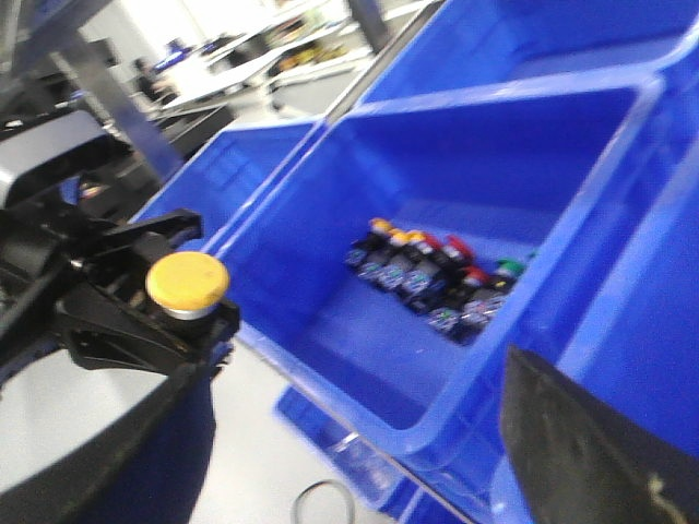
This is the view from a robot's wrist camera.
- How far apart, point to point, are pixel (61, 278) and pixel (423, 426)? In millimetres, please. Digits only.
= 212
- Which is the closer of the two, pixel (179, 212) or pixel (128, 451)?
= pixel (128, 451)
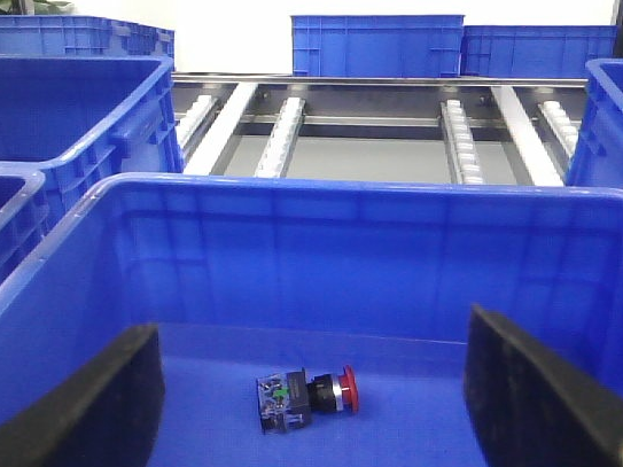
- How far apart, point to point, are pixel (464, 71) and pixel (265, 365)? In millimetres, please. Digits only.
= 1303
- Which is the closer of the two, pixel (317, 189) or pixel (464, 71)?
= pixel (317, 189)
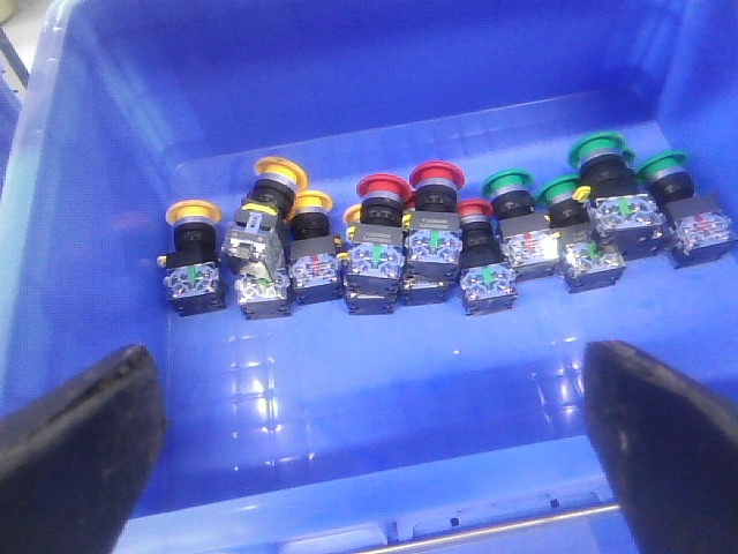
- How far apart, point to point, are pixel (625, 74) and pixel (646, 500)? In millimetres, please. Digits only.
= 444
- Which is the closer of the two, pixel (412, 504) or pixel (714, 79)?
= pixel (412, 504)
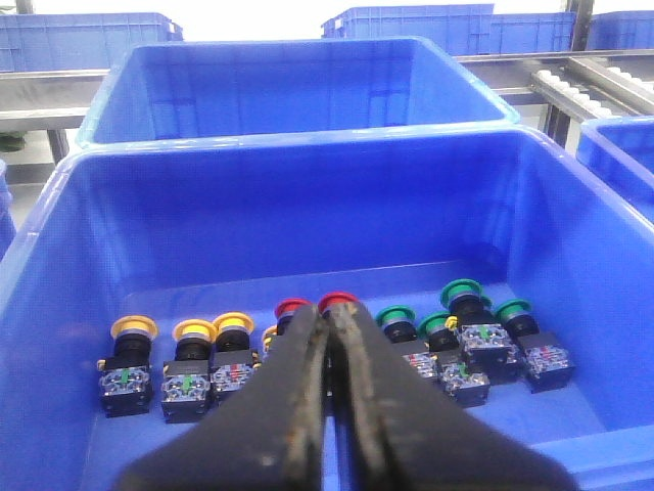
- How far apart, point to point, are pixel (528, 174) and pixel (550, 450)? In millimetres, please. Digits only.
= 303
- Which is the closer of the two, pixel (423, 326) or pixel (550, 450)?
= pixel (550, 450)
